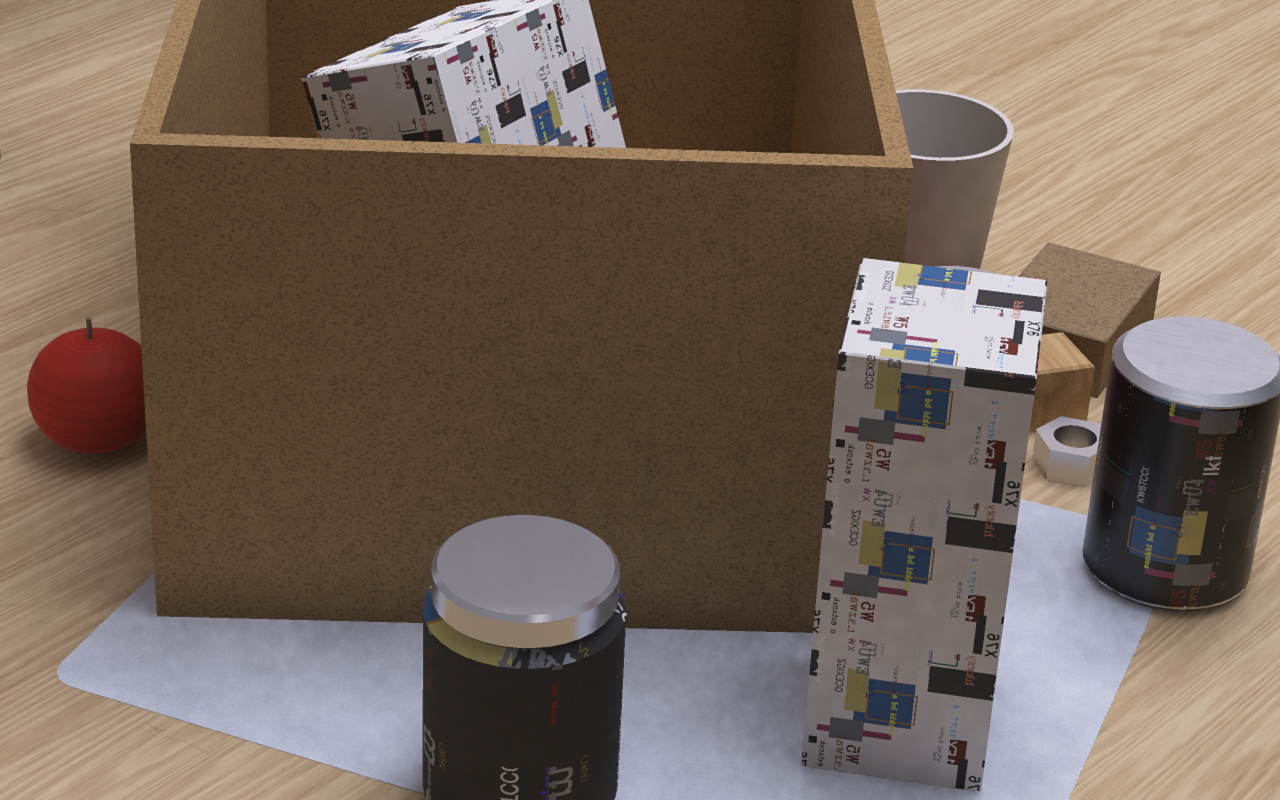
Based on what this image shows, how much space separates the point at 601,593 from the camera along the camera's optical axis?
100.1 centimetres

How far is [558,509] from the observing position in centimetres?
113.6

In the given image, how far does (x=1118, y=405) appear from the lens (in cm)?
116.5

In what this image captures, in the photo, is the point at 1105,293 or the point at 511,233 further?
the point at 1105,293

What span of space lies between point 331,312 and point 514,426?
8.9cm

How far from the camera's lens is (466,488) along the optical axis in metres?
1.13

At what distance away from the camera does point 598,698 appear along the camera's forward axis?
101.6 centimetres

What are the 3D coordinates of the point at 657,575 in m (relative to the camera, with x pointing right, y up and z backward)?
(0.007, -0.074, -1.154)

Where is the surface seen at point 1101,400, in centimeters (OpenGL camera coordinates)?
(22.7, 0.0, -135.0)

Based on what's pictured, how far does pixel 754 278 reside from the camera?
1082mm

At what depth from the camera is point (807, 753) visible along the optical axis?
1087 mm

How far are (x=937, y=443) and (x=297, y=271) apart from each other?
262 mm

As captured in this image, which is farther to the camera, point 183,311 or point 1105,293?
point 1105,293

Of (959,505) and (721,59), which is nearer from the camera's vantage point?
(959,505)

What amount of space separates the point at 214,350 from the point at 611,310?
159mm

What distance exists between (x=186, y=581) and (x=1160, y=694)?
40.9 cm

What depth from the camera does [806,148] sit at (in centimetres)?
139.5
